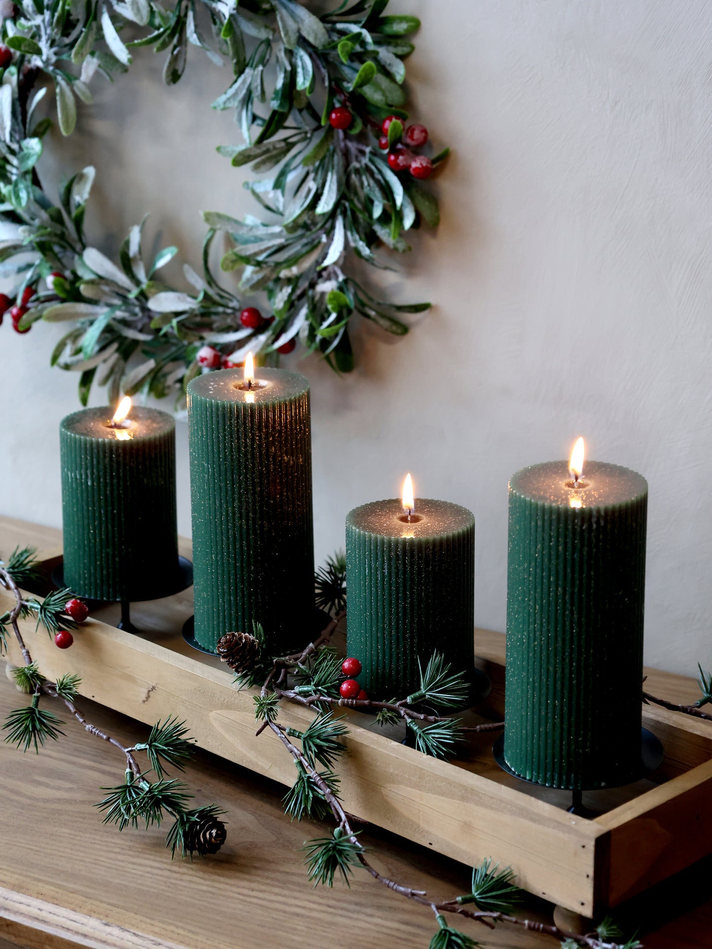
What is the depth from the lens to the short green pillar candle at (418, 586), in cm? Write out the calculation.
Opposite edges: (398, 499), (397, 697)
Real size across the line of sight ~ 10.9 cm
Size in pixels = sqrt((398 - 397)**2 + (697 - 499)**2) = 198 px
Focal length ~ 2310 px
Distance from the camera = focal length * real size / size in pixels = 2310 * 10.9 / 198 = 127.2 cm
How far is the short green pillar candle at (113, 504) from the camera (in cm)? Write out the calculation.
Opposite edges: (110, 406), (121, 600)
Real size across the line of sight ~ 11.8 cm
Size in pixels = sqrt((121 - 110)**2 + (600 - 406)**2) = 194 px
Distance from the camera = focal length * real size / size in pixels = 2310 * 11.8 / 194 = 140.5 cm
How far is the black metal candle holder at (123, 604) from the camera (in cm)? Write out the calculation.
Opposite edges: (51, 579), (193, 570)
Real size across the line of sight ~ 8.8 cm
Size in pixels = sqrt((193 - 51)**2 + (579 - 570)**2) = 142 px
Distance from the camera = focal length * real size / size in pixels = 2310 * 8.8 / 142 = 143.2 cm
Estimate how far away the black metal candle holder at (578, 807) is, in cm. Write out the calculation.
Opposite edges: (493, 758), (663, 750)
Real size across the line of sight ~ 9.0 cm
Size in pixels = sqrt((663 - 493)**2 + (758 - 750)**2) = 170 px
Distance from the camera = focal length * real size / size in pixels = 2310 * 9.0 / 170 = 122.3 cm
